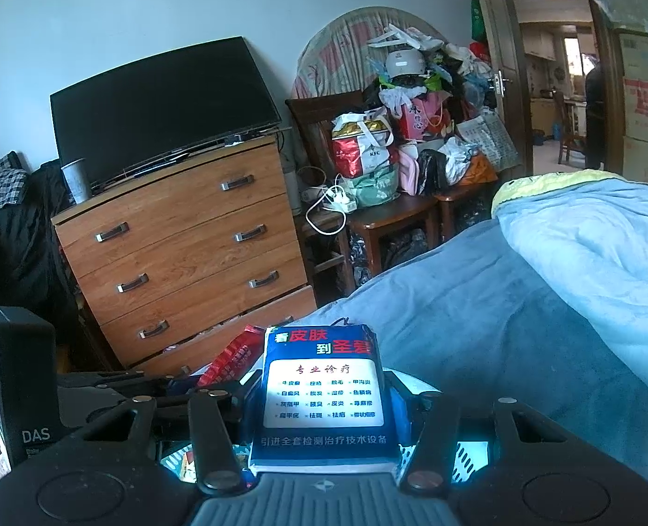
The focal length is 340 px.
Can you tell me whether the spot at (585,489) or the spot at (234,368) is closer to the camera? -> the spot at (585,489)
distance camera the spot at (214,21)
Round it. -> 126 cm
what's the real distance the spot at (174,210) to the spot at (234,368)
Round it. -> 94 cm
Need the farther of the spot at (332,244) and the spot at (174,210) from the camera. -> the spot at (332,244)
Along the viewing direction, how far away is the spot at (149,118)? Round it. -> 115 cm
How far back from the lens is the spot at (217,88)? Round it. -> 127 cm
